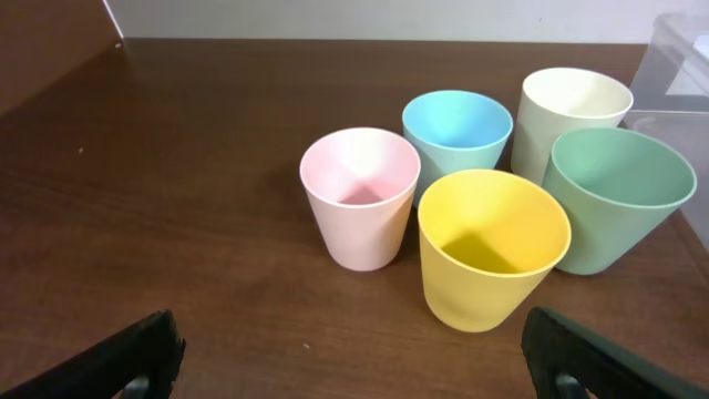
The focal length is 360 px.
To aim straight at the blue cup located at <456, 121>, how far up or down in the gripper's own frame should the gripper travel? Answer: 0.001 meters up
Work out how far the gripper fingertips are from the pink cup located at <360, 164>. Answer: 0.181 meters
how far to the pale yellow-green cup located at <493, 221> from the fingertips Answer: 0.164 meters
how much do we shift the wrist sideways to center the fingers on the blue cup located at <456, 121> Answer: 0.082 meters to the right
how far do I still have to push forward to be even with the blue cup located at <456, 121> Answer: 0.221 meters
